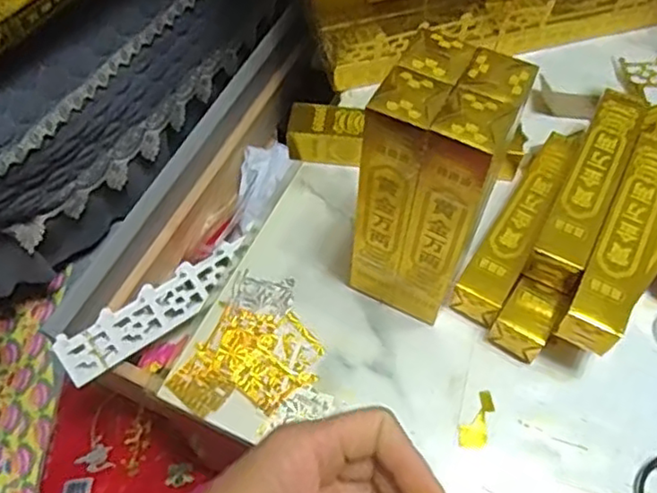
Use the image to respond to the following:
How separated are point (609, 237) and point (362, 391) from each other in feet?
0.783

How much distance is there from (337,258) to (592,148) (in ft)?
0.818

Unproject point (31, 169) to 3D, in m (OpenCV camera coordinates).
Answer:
(-0.383, -0.099, 0.829)

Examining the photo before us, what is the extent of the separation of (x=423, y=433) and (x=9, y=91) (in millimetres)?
606

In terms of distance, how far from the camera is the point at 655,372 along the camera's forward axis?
0.542 metres

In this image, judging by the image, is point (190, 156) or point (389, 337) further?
point (190, 156)

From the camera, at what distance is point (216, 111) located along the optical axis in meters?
0.798

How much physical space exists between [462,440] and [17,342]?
78.8 cm

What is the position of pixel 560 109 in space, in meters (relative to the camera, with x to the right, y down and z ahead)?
(0.252, -0.148, 0.697)

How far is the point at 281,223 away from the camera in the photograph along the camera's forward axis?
2.102ft

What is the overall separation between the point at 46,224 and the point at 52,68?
0.781ft

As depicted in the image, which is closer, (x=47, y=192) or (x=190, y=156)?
(x=190, y=156)

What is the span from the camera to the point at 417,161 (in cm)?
41.6

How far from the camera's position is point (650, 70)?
0.731m

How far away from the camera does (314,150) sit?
0.673m

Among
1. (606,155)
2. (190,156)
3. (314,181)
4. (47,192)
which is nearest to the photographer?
(606,155)

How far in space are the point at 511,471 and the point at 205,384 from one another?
10.29 inches

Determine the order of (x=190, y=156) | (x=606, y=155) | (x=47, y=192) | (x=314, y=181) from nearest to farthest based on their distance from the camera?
(x=606, y=155), (x=314, y=181), (x=190, y=156), (x=47, y=192)

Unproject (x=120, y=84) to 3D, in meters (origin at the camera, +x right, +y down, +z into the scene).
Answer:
(-0.300, -0.233, 0.928)

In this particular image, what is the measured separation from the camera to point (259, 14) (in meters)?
1.153

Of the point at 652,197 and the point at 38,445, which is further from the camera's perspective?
the point at 38,445

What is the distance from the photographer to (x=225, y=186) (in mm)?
839

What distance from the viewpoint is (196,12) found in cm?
103.3
